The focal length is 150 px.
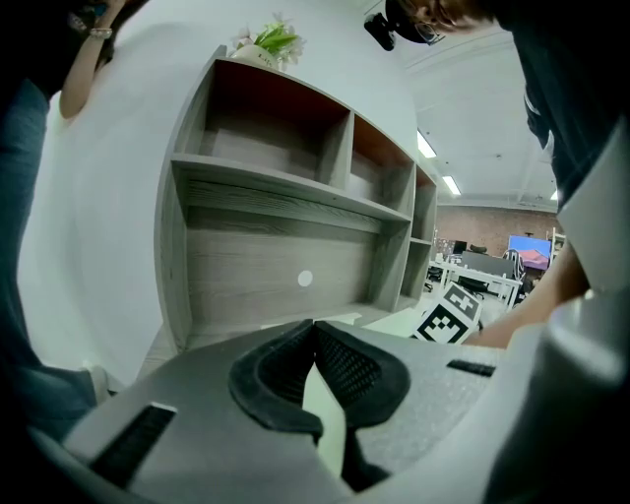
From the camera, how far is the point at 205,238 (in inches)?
11.23

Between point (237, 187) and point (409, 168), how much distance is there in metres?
0.552

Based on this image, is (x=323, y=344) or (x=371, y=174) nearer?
(x=323, y=344)

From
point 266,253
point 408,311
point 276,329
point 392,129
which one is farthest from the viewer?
point 392,129

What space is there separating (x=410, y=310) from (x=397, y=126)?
850 mm

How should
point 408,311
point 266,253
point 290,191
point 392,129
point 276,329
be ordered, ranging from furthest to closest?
point 392,129
point 408,311
point 266,253
point 290,191
point 276,329

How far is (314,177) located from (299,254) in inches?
8.60

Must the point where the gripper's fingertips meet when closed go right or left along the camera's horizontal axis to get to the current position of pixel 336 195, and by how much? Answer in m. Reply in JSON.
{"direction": "right", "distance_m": 0.035}

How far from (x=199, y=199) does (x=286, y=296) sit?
1.072ft

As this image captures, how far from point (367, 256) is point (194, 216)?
54.7 cm

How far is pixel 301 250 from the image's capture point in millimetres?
407

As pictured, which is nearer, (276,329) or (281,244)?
(276,329)

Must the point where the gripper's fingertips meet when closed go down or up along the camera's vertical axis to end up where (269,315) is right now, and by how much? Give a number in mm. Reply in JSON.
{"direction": "down", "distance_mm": 131}

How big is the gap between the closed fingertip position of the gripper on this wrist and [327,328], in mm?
16

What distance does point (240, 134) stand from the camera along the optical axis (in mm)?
276

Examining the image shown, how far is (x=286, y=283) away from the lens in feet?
1.320

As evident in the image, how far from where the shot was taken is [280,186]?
0.880ft

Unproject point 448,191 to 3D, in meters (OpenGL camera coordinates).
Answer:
(4.167, 1.838, -3.543)

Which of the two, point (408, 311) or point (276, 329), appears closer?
point (276, 329)

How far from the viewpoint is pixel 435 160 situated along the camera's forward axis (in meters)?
2.621

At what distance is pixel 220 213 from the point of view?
0.957 ft

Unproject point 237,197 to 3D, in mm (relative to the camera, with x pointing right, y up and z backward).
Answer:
(-169, 116, -295)

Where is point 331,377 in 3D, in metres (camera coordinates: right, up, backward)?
(0.011, -0.086, -0.082)

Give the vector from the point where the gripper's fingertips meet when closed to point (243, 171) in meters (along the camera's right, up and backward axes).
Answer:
(-0.117, 0.174, -0.090)

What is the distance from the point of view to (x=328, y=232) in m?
0.438

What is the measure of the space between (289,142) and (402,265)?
0.513m

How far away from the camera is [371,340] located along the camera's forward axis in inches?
2.78
